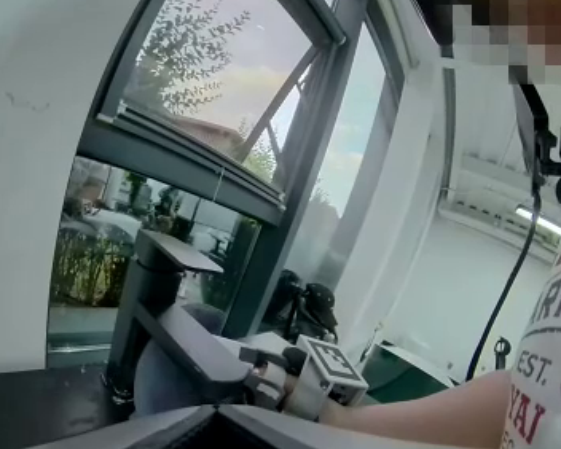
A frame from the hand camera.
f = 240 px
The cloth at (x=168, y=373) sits 13.8 cm from the camera.
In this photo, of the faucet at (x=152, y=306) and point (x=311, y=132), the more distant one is point (x=311, y=132).
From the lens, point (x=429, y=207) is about 313.3 cm away.
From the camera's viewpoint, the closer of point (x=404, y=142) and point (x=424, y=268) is point (x=404, y=142).
